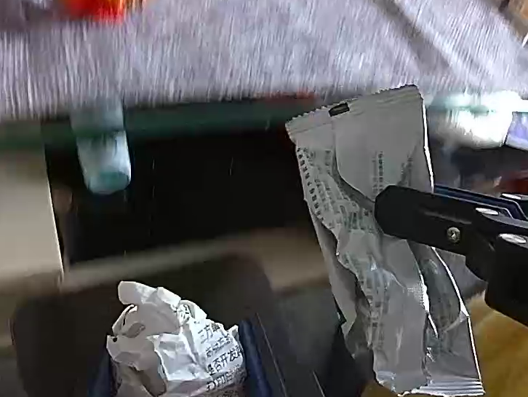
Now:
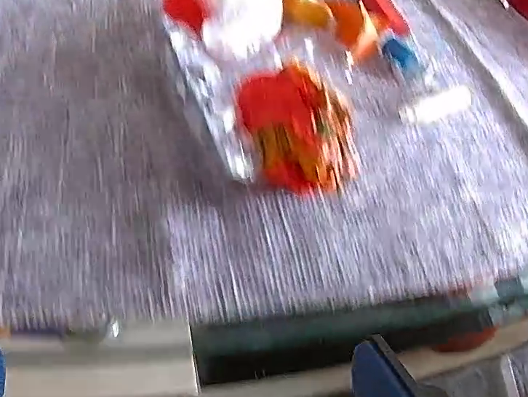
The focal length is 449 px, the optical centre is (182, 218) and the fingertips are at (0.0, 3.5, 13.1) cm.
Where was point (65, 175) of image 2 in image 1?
out of view
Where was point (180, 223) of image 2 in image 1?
out of view
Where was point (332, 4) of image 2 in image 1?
out of view
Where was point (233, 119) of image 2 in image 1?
out of view
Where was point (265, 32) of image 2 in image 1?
out of view
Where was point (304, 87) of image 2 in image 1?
out of view
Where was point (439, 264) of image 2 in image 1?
[256, 74]
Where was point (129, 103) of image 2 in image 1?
out of view
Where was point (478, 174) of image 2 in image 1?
[315, 14]
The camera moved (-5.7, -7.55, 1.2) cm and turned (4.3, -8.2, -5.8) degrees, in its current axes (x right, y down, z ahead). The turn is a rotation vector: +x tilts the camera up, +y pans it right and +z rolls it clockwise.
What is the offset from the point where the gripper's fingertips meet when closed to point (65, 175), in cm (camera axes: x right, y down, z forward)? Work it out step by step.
Match in image 1: out of view, so can't triangulate
Estimated depth: about 20.8 cm
Right of the camera: about -5.6 cm
Down from the camera: about -2.1 cm
Offset = (right, down, depth) - fingertips = (-5.6, -2.1, 20.8) - (0.0, 3.5, 13.1) = (-5.6, -5.6, 7.7) cm
Would closing now pinch that exact spot? no
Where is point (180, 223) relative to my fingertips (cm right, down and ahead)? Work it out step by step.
Match in image 1: out of view, so can't triangulate
Estimated depth: about 19.9 cm
Right of the camera = (x - centre x) * depth / focal length = (180 - 182) * 19.9 / 449 = -0.1 cm
Down from the camera = (y - centre y) * depth / focal length = (223 - 218) * 19.9 / 449 = 0.2 cm
Offset = (right, down, depth) - fingertips = (-0.1, 0.2, 19.9) - (0.0, 3.5, 13.1) = (-0.1, -3.3, 6.8) cm
Would closing now pinch that exact spot? no
